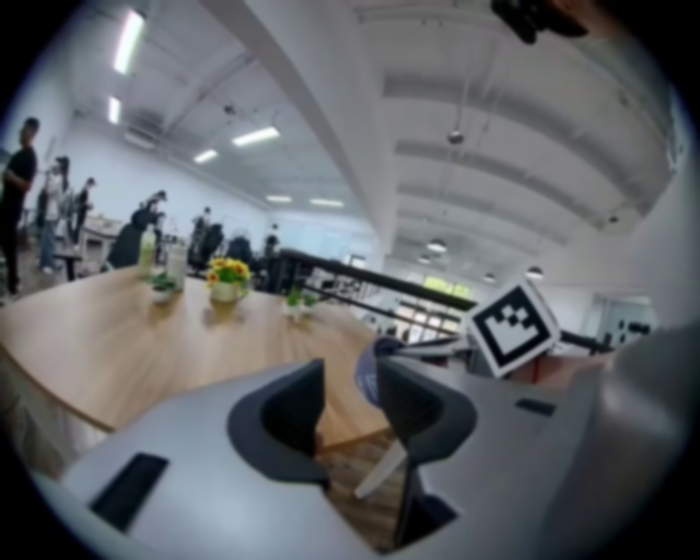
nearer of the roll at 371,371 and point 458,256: The roll at 371,371
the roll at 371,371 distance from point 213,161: 21.3 feet
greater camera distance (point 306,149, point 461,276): Point 461,276
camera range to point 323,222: 18.4 feet
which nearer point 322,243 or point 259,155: Point 259,155
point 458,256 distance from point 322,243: 16.2 feet
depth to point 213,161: 11.4 feet
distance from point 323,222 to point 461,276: 18.0 feet
